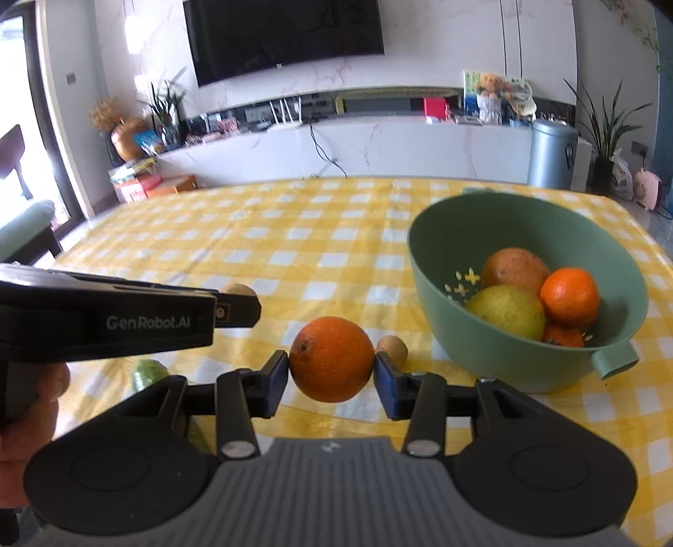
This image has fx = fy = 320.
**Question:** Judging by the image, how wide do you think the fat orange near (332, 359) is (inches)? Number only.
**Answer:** 1.5

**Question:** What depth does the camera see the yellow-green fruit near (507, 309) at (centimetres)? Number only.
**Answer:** 17.6

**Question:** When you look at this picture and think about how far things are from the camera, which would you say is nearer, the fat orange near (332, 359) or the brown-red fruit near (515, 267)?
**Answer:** fat orange

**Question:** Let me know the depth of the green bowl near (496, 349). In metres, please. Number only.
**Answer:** 0.151

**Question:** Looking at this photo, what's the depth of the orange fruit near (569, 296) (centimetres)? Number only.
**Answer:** 16.7

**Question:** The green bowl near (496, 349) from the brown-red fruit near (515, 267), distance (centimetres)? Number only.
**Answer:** 9.9

